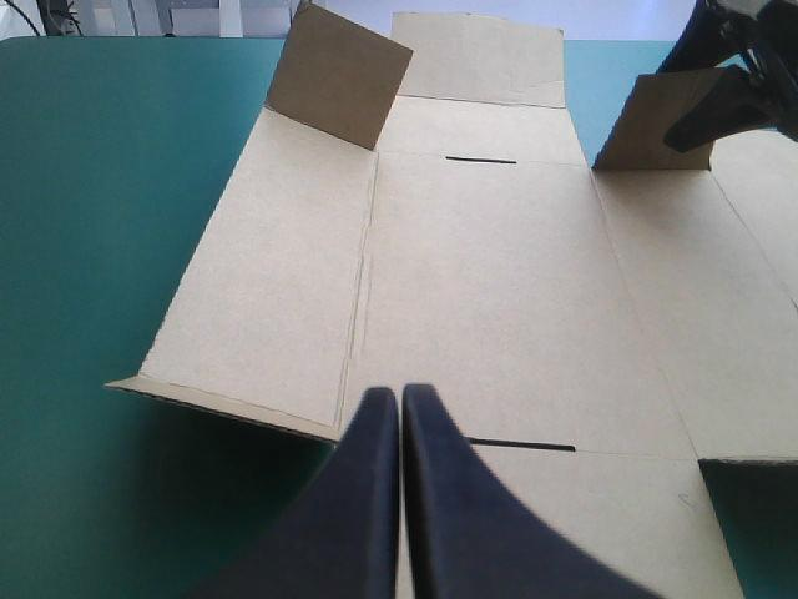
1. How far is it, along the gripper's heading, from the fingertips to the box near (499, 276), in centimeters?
Something like 28.1 cm.
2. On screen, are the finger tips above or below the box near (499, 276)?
In the picture, the finger tips are below the box near (499, 276).
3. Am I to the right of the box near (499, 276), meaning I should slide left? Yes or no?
No
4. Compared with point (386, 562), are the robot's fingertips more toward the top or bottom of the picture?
The robot's fingertips are nearer the top of the picture than point (386, 562).
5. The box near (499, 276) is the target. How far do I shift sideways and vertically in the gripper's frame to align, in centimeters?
You'd move 7.1 cm right and 7.8 cm down.
